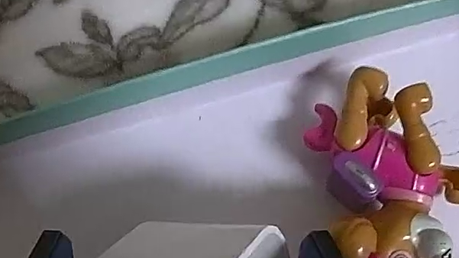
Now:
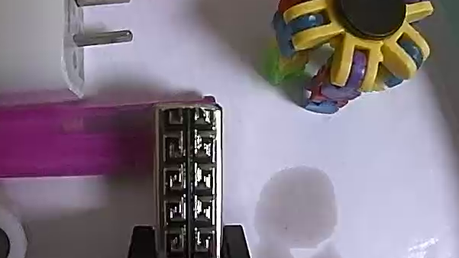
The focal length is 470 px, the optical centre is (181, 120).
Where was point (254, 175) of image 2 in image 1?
out of view
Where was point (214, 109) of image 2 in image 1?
out of view
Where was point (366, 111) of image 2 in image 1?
out of view
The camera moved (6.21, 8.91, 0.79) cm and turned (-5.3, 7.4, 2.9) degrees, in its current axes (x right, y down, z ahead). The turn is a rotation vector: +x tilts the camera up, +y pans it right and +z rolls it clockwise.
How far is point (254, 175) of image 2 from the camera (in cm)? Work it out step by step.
In image 1: out of view, so can't triangulate
Depth by eye ~ 13.4 cm
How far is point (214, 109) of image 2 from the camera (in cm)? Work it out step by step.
In image 1: out of view, so can't triangulate
Depth by eye ~ 10.7 cm
